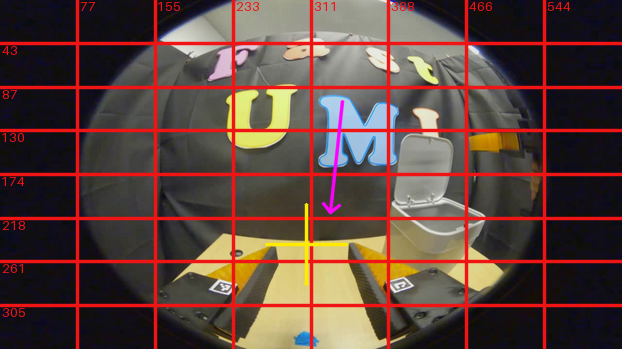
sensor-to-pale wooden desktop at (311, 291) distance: 36.5 cm
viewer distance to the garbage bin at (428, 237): 20.4 cm
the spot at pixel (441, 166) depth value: 35.8 cm
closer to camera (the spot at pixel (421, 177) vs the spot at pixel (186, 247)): the spot at pixel (421, 177)
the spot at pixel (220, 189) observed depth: 66.1 cm
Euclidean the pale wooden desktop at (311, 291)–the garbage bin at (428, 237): 38.2 cm
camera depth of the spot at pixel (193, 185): 66.5 cm
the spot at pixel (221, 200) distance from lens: 67.1 cm
